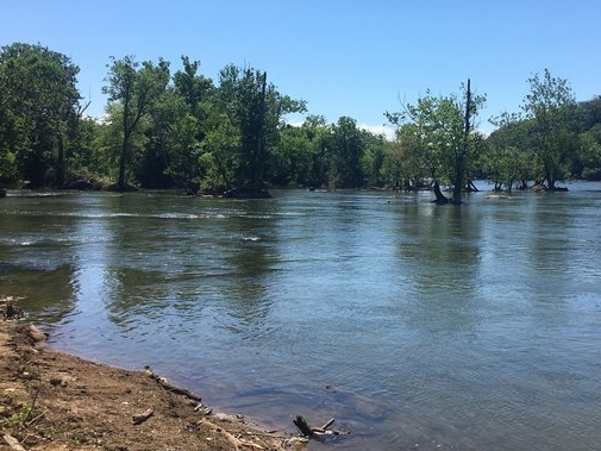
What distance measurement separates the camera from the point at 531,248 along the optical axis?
88.5ft

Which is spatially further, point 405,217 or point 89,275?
point 405,217

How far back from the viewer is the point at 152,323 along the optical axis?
13.7 meters

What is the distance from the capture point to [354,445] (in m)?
7.39

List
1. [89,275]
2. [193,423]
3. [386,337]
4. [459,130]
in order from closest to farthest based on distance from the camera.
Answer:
[193,423] < [386,337] < [89,275] < [459,130]

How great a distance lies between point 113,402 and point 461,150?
64.5 metres

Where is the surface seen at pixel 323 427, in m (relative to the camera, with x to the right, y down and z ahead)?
(0.30, 2.48, 7.74)

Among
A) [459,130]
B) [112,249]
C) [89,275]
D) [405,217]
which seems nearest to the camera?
[89,275]

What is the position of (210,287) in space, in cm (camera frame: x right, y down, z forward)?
(-250, 172, 1778)

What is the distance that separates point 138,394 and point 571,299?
12.0m

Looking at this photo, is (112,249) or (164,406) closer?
(164,406)

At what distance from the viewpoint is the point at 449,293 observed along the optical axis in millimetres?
16824

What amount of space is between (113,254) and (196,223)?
1459 cm

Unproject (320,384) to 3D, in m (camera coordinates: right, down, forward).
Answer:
(0.33, 2.44, 9.61)

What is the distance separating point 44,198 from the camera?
6682cm

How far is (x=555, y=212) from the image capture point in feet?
171

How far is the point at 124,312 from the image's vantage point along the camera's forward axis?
48.4 feet

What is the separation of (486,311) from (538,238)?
18307mm

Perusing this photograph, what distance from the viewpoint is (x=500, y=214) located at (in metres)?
48.8

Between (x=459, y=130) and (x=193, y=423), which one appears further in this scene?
(x=459, y=130)

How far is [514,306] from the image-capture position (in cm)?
1501

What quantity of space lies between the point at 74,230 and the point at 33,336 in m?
23.3

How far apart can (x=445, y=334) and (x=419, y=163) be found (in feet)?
201
